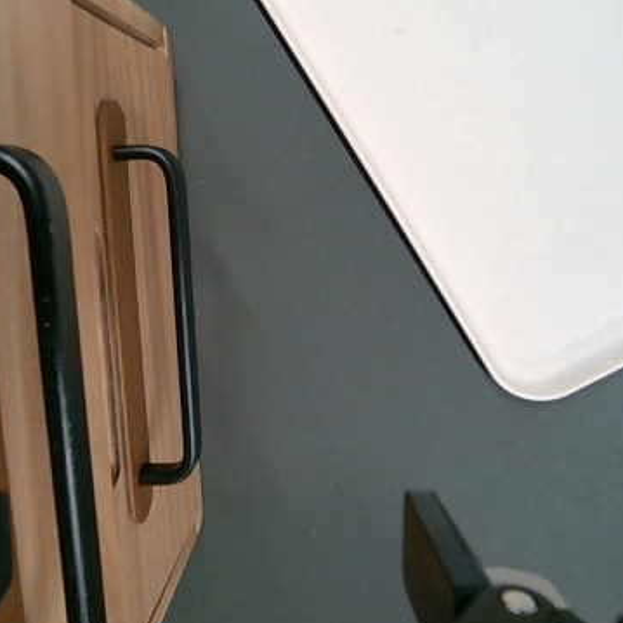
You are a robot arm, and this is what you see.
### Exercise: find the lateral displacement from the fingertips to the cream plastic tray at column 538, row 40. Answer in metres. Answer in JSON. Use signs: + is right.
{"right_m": 0.18}

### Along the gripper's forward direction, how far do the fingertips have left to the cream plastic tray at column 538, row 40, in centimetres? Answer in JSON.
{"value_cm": 26}

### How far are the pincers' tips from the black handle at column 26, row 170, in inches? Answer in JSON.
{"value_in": 4}

